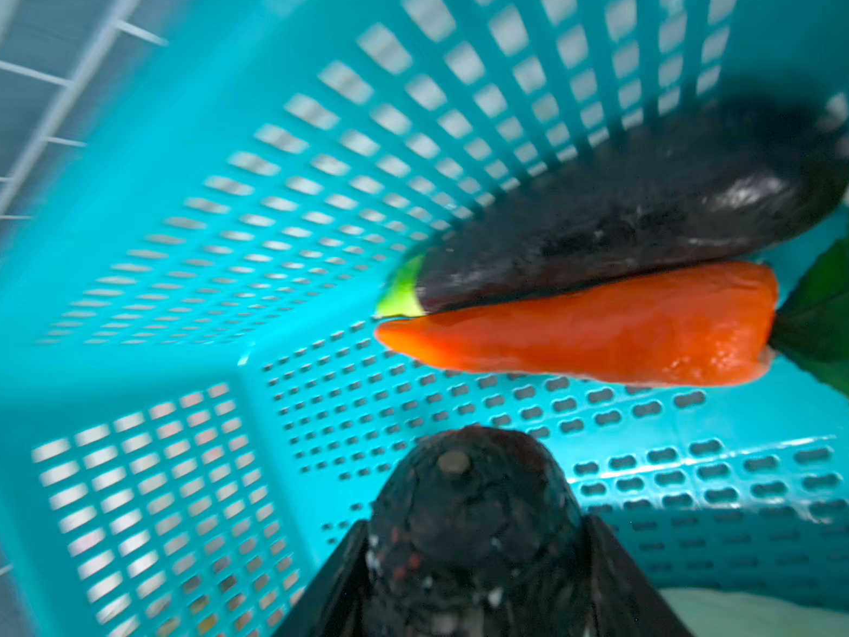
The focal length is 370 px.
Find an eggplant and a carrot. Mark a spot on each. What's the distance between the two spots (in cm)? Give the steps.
Eggplant: pixel (713, 183), depth ~ 9.1 cm
Carrot: pixel (677, 327), depth ~ 10.5 cm
Difference in the image plane ~ 3.4 cm
Depth difference = 10.5 - 9.1 = 1.4 cm
Total distance = sqrt(difference in the image plane**2 + depth difference**2) = sqrt(3.4**2 + 1.4**2) = 3.7 cm
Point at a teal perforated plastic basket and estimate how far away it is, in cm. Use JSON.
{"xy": [187, 412], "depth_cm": 20.8}
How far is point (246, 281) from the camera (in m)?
0.146
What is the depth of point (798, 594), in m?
0.137
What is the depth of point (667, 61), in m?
0.089
